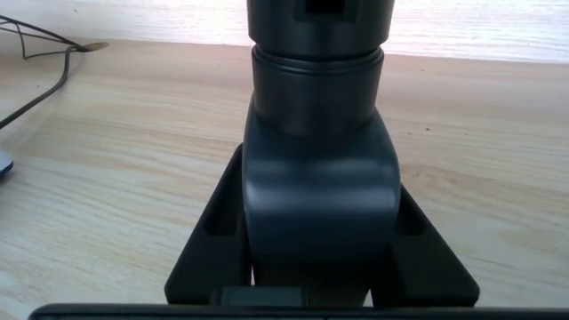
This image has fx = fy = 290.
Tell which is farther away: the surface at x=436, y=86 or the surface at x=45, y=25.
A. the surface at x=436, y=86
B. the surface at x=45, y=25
B.
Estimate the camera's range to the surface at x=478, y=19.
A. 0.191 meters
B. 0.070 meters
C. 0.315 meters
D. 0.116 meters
C.
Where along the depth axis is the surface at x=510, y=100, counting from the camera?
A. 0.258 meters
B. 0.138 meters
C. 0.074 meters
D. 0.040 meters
A.
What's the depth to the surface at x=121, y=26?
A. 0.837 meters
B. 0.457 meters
B.
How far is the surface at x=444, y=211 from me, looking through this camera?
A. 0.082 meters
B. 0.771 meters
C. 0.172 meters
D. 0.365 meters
C.
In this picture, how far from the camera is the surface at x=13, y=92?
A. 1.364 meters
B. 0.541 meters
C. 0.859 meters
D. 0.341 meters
D.
